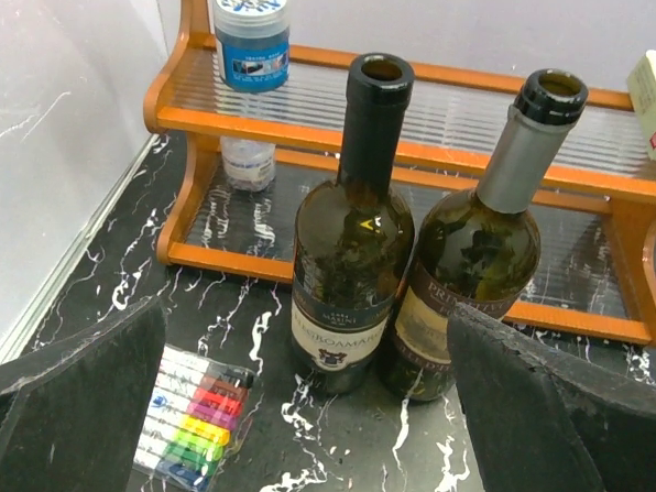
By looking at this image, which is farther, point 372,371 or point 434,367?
point 372,371

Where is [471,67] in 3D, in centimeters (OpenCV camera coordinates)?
(18.4, -22.9, 62.1)

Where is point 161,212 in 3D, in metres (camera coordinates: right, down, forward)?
(-0.188, -0.037, 0.531)

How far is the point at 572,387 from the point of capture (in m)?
0.081

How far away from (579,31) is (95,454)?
0.652 metres

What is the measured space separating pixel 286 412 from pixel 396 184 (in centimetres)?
30.4

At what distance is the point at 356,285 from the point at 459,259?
0.061m

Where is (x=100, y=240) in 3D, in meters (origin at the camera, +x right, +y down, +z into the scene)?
(-0.244, -0.006, 0.500)

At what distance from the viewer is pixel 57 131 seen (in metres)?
0.473

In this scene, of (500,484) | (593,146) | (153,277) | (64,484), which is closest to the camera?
(64,484)

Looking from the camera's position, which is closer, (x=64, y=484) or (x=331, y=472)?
(x=64, y=484)

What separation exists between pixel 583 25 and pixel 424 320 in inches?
17.95

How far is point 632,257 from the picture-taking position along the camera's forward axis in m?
0.501

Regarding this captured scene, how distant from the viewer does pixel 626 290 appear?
1.643 feet

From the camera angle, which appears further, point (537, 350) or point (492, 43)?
point (492, 43)

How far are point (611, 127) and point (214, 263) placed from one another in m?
0.391

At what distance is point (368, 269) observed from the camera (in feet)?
0.909

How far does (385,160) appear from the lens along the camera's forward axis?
23.9 cm

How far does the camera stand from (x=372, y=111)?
8.42 inches

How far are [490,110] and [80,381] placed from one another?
1.406 feet

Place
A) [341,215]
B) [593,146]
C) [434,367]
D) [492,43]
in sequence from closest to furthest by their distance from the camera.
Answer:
[341,215], [434,367], [593,146], [492,43]

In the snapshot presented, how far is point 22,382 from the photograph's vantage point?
0.079 metres

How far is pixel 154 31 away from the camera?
62.6cm
